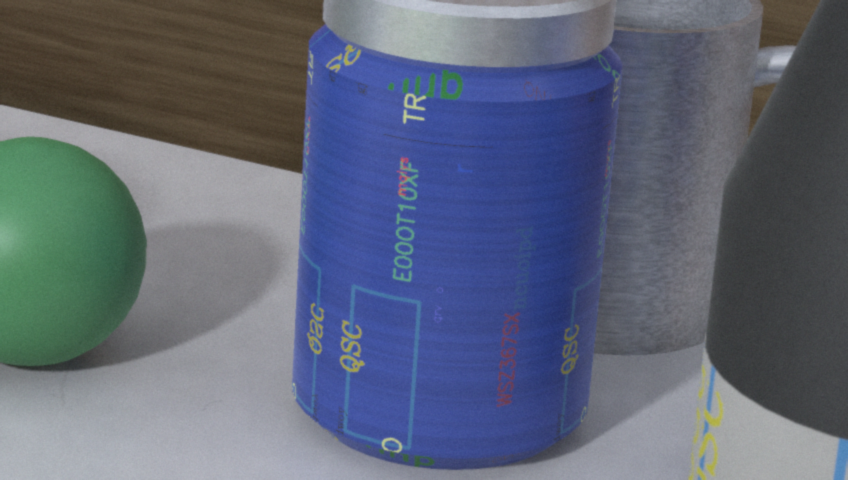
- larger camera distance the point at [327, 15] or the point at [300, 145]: the point at [300, 145]
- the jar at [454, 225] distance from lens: 51.7 centimetres
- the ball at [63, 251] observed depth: 55.4 centimetres
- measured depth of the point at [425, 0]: 50.6 centimetres
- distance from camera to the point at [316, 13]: 109.1 centimetres
